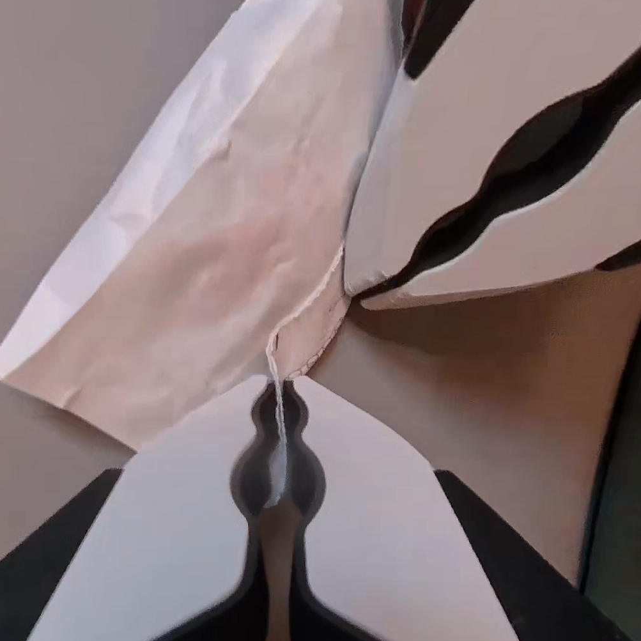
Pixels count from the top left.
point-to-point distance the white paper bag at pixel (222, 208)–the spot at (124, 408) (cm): 5.0
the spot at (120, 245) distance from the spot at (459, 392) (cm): 12.8
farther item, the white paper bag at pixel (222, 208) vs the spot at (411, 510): white paper bag at pixel (222, 208)
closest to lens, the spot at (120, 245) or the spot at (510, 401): spot at (120, 245)
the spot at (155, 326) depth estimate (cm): 11.7
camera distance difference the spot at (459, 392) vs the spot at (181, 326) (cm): 6.9
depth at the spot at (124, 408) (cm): 11.5
